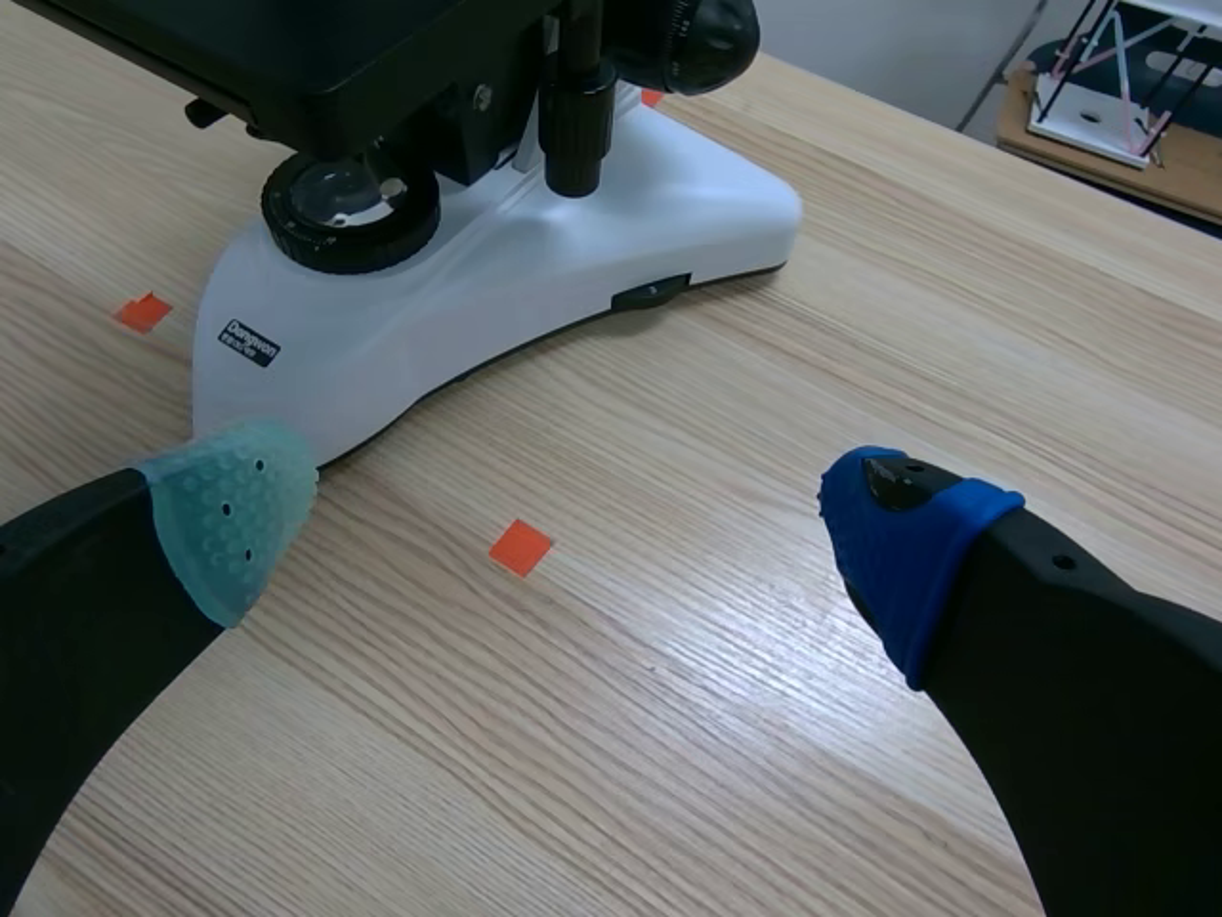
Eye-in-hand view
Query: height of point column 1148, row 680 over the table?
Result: 21.6 centimeters
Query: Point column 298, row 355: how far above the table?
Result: 5.8 centimeters
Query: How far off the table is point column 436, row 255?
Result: 7.4 centimeters
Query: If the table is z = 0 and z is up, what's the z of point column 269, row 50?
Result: 18.5 centimeters
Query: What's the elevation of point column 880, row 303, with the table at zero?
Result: 0.0 centimeters
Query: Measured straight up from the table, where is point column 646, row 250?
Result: 4.3 centimeters
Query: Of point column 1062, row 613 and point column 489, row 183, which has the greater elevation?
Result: Point column 1062, row 613
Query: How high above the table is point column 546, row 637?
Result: 0.0 centimeters
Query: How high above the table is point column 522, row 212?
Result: 6.7 centimeters
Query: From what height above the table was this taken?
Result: 27.8 centimeters
